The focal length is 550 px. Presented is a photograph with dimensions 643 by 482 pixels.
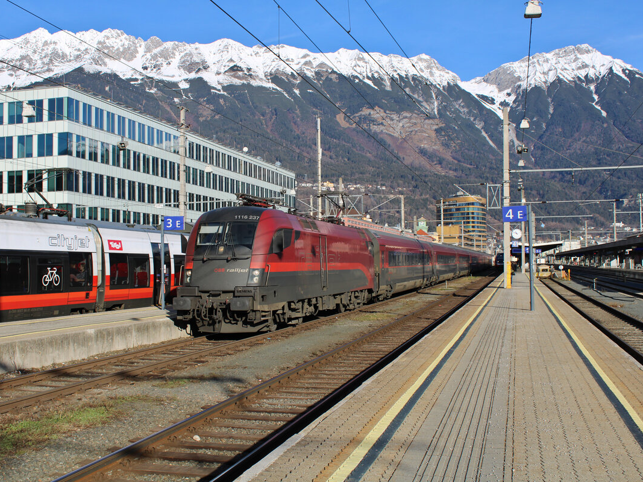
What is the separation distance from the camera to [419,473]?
194 inches

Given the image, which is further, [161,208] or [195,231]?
[161,208]

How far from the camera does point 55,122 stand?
4625 centimetres

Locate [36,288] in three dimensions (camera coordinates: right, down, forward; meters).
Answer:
(-8.18, 1.36, 15.62)

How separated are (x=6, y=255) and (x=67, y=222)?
3.91m

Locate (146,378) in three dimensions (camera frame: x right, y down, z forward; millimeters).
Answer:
(-3075, 2423, 9602)

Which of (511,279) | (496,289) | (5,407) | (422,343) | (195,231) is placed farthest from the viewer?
(511,279)

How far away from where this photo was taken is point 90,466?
517 cm

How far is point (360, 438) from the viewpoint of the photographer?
5865 millimetres

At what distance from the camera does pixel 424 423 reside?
6.41m

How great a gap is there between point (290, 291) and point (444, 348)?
5.12 metres

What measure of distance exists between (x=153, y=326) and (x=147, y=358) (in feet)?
9.60

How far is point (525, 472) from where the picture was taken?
5.04 meters

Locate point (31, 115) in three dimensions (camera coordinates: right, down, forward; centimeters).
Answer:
(-2167, -939, 4070)

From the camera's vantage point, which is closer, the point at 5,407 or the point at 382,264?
the point at 5,407

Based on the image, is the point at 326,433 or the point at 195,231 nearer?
the point at 326,433

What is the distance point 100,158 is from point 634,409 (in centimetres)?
4951

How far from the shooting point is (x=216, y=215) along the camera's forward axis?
582 inches

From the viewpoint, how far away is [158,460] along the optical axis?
5686mm

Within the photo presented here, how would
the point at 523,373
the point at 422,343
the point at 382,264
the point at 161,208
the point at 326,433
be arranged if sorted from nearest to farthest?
the point at 326,433, the point at 523,373, the point at 422,343, the point at 382,264, the point at 161,208

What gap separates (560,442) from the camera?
5.86 m

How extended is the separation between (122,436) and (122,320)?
873 centimetres

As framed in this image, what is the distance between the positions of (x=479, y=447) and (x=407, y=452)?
2.58 feet
